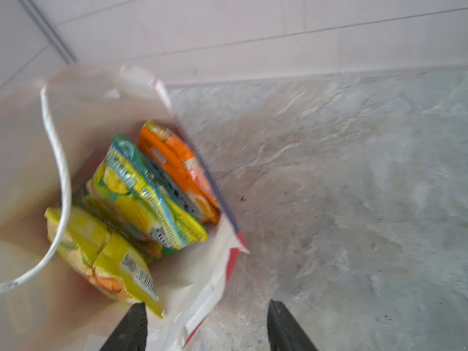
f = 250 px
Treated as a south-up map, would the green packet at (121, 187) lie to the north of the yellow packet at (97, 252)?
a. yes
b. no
b. no
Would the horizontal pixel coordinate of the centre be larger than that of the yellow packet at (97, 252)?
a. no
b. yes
b. yes
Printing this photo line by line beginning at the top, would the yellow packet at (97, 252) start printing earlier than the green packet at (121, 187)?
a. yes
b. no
b. no
